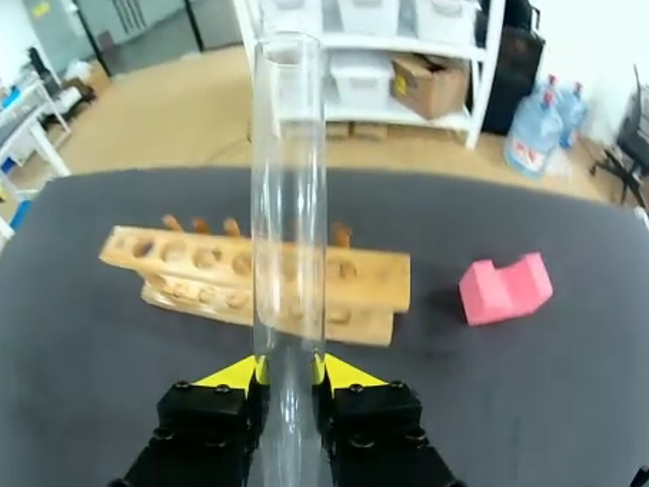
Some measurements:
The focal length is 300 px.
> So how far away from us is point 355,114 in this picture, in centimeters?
146.1 centimeters
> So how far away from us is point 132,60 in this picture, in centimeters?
272.7 centimeters
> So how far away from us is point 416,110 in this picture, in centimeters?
142.0 centimeters
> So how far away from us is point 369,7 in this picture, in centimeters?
96.5 centimeters
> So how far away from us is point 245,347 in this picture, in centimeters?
24.4 centimeters
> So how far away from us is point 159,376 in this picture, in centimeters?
22.7 centimeters
